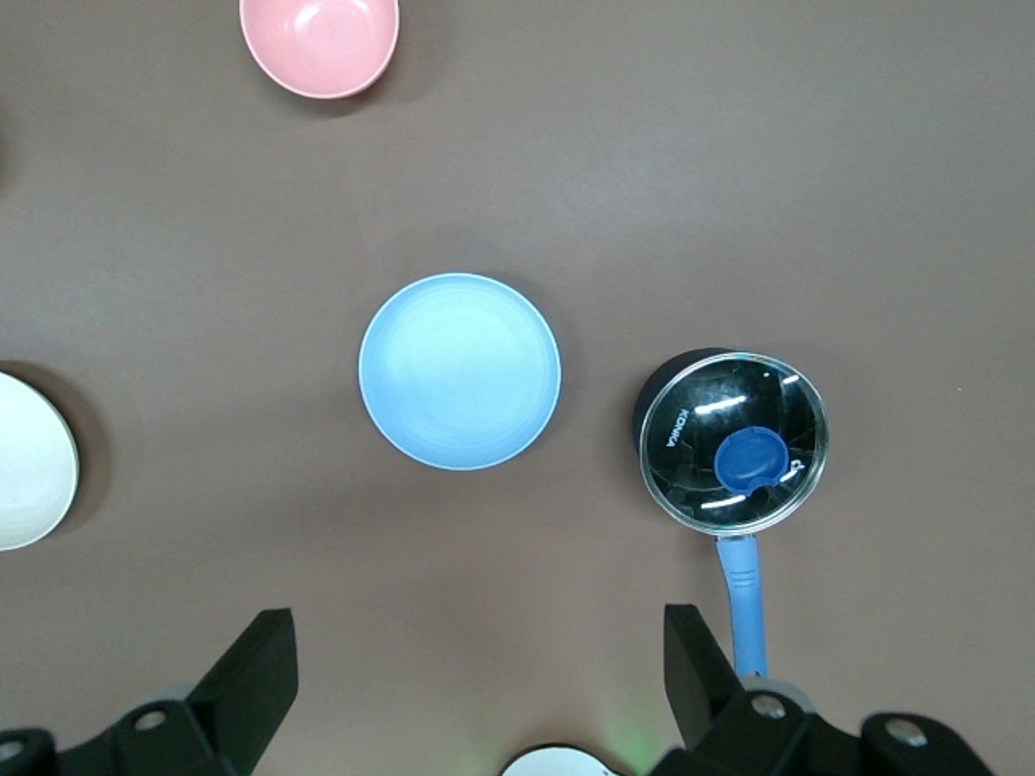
Input: Not the length, the width: how wide is the blue plate @ [458, 354]?
Output: Approximately 20.0 centimeters.
Input: distance camera the pink plate @ [325, 49]
Output: Approximately 57.4 centimeters.
Input: Compute the depth of the blue plate @ [458, 354] in camera coordinates.
Output: Approximately 64.0 centimeters.
